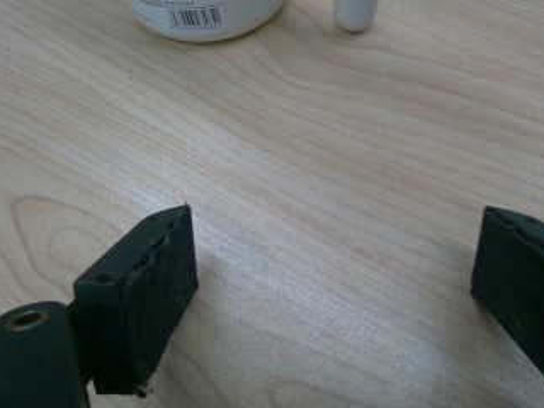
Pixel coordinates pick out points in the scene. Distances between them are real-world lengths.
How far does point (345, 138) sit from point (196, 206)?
0.178 ft

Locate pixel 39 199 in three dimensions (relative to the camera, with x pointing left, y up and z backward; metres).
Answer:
(0.073, 0.001, -0.122)

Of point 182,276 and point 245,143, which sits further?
point 245,143

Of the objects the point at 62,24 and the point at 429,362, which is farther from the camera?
the point at 62,24

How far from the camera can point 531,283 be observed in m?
0.066

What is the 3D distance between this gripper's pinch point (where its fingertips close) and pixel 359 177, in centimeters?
1.9

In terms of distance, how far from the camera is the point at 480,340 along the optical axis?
8.9 centimetres

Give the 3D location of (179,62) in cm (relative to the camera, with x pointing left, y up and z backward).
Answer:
(3.6, 5.6, -14.9)

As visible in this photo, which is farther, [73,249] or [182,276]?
[73,249]

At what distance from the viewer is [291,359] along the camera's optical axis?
0.301ft

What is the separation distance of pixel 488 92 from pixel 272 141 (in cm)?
8.2

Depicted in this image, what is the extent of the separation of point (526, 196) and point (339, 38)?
0.094 meters

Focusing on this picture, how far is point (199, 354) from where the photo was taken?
0.309 feet

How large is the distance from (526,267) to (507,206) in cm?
4.8

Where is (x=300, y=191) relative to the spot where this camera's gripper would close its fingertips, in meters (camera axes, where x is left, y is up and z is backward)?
(0.009, 0.010, -0.004)

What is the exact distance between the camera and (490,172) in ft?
0.372

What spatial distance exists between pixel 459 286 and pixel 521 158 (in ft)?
0.170

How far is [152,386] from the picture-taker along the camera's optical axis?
92 millimetres

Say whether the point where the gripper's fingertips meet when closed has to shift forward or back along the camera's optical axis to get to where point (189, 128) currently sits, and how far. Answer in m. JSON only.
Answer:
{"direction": "forward", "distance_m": 0.021}

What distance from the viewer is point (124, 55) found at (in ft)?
0.504

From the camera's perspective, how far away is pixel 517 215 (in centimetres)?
7.5

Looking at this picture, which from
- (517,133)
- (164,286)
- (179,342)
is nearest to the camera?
(164,286)

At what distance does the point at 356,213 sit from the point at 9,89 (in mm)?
139

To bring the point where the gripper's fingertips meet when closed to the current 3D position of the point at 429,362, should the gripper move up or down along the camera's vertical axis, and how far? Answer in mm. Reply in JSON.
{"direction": "down", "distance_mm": 33}

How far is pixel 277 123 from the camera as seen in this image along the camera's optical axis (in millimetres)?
130

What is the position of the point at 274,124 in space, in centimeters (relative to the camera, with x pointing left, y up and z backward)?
(-0.1, 2.8, -13.0)

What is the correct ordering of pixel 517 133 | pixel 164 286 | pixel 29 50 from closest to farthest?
1. pixel 164 286
2. pixel 517 133
3. pixel 29 50
